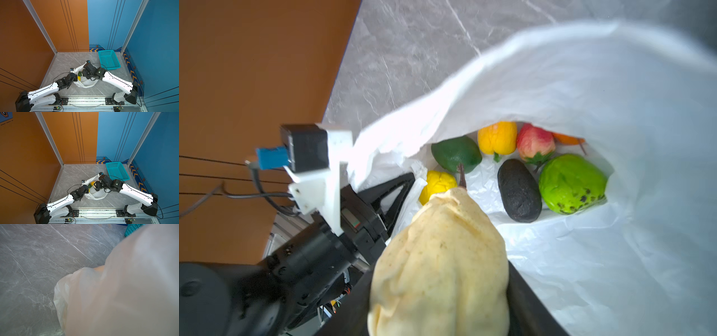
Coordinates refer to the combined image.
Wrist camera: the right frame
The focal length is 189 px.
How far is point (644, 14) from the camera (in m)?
0.281
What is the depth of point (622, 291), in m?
0.238
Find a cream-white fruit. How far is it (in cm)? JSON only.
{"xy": [440, 255], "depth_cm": 8.3}
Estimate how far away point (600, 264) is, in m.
0.251
